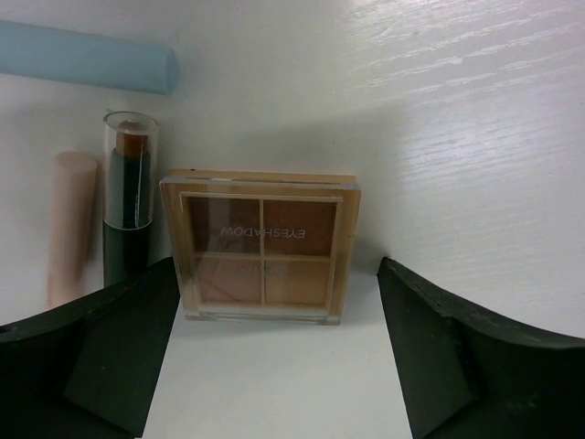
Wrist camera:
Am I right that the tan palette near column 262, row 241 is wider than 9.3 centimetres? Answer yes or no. No
